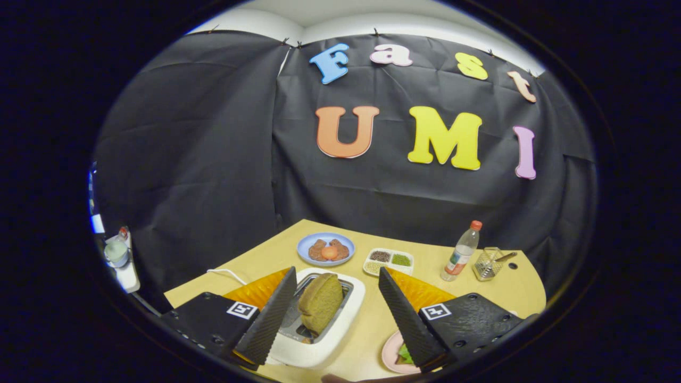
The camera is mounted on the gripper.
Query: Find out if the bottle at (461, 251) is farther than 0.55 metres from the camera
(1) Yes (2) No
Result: (2)
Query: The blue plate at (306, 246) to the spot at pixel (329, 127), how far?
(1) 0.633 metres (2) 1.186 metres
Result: (1)
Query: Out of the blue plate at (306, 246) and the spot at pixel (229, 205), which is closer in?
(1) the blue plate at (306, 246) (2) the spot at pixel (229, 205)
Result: (1)
